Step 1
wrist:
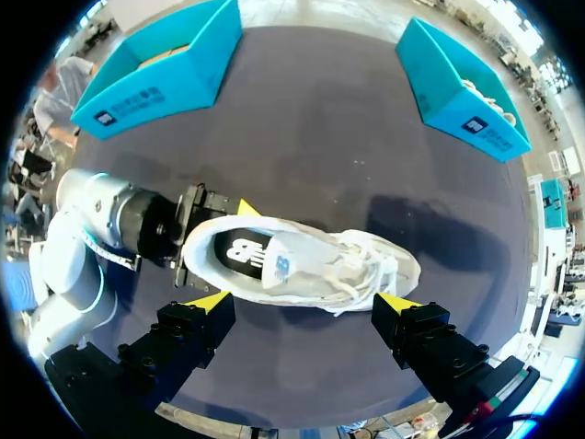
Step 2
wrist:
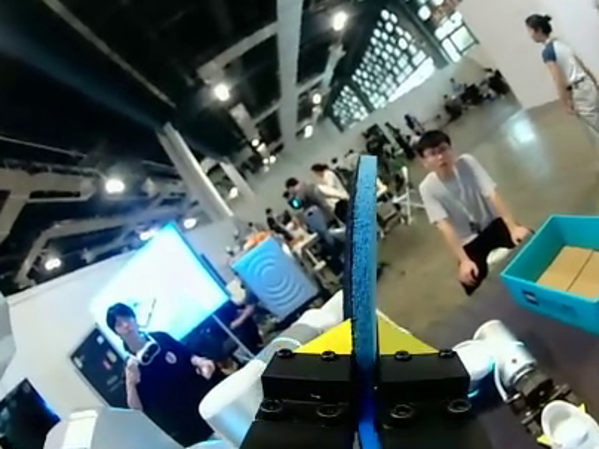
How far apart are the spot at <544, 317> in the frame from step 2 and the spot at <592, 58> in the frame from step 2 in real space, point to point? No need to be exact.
5593 mm
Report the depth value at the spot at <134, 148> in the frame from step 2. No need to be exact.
5823 mm
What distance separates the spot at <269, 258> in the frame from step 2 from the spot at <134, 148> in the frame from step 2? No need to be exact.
4451 mm
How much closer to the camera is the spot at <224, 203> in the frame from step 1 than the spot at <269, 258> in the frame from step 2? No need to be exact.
3163 mm
